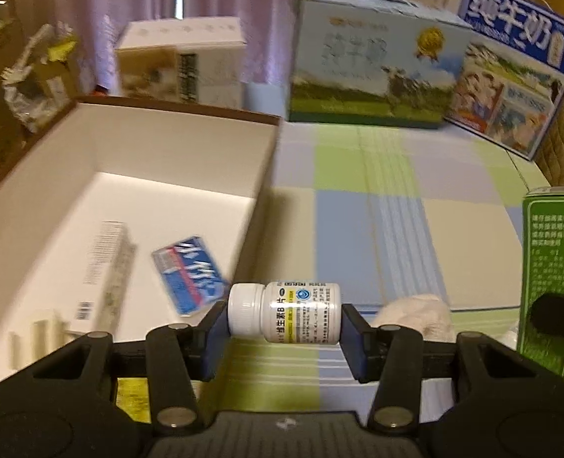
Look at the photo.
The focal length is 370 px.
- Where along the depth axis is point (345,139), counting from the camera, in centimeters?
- around 53.8 cm
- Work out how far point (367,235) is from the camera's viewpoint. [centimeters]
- around 41.5 cm
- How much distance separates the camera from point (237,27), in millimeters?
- around 488 mm
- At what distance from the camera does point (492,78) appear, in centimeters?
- around 52.0 cm
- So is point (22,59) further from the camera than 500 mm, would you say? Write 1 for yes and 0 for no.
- 1
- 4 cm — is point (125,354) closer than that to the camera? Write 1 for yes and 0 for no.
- 0
